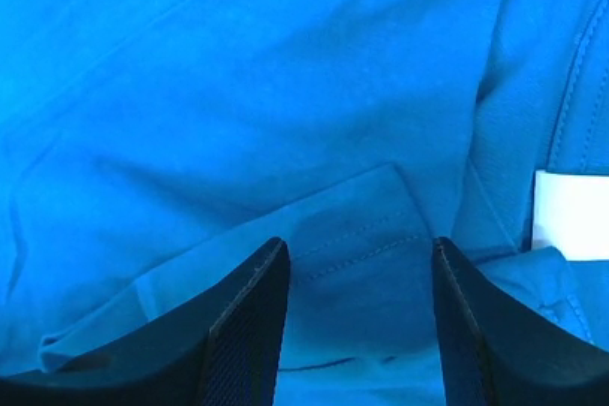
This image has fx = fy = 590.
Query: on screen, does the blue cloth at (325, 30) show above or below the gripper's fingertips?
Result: above
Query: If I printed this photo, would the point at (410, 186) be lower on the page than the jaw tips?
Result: no
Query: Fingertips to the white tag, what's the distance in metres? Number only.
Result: 0.062
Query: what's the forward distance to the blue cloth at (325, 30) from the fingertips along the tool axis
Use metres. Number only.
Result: 0.047
